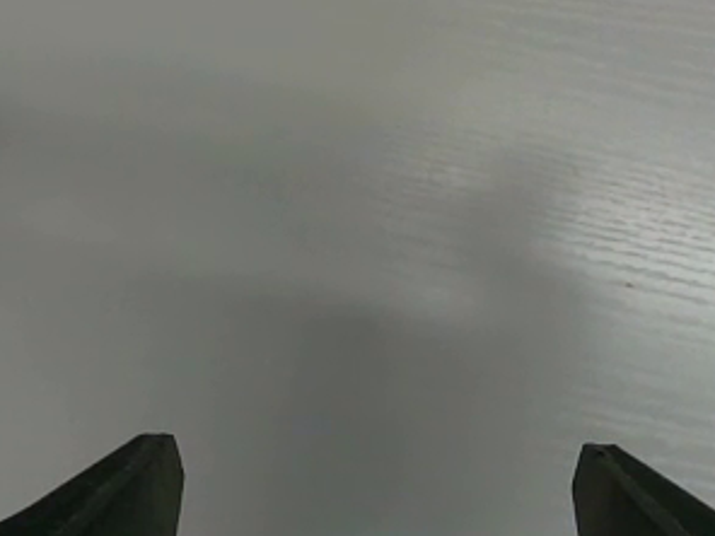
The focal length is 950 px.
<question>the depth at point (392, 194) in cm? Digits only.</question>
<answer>27.5</answer>
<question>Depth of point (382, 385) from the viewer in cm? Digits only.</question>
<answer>27.7</answer>
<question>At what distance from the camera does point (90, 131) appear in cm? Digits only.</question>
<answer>28.9</answer>
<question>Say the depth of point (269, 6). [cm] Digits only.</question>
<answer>27.9</answer>
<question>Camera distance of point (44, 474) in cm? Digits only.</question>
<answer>29.5</answer>
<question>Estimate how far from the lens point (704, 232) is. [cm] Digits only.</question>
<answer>26.2</answer>
